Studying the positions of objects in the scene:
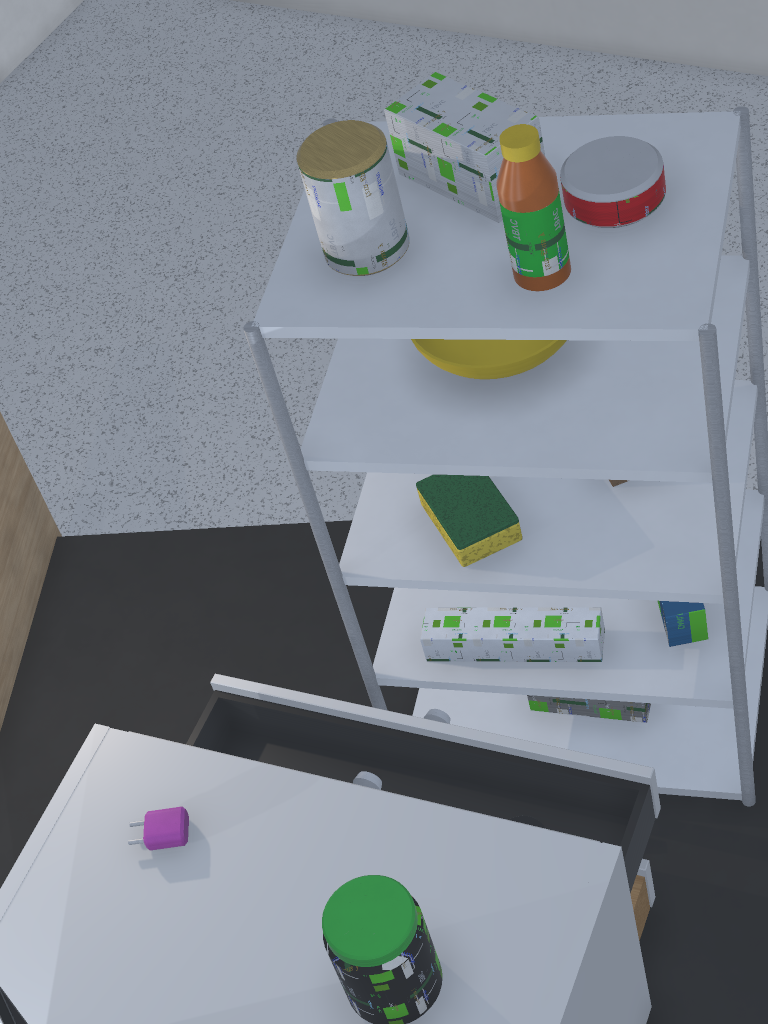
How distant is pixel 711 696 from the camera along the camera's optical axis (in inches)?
68.72

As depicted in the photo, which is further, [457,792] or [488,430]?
[457,792]

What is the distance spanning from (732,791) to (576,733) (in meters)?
0.181

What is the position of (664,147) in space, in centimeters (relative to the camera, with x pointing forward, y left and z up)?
(154.2, -24.0, 31.2)

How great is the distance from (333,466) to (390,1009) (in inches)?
18.58

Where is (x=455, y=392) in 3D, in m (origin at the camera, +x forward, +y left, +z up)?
(1.627, -0.065, 0.108)

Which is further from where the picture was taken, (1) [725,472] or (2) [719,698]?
(2) [719,698]

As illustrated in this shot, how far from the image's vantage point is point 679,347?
1.609 m

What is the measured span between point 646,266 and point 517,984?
588mm

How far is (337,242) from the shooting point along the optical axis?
1480mm

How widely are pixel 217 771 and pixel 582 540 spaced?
0.402m

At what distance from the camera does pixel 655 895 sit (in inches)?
71.26

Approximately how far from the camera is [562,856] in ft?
5.007

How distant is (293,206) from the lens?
410.8 centimetres

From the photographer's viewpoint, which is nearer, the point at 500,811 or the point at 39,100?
the point at 500,811

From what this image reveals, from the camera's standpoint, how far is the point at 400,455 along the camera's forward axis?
5.207 ft

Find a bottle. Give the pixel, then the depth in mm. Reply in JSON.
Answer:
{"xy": [531, 211], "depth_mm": 1390}

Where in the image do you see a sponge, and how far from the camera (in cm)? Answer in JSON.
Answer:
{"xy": [469, 515], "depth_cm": 170.1}

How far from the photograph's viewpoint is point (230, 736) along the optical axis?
1909 mm
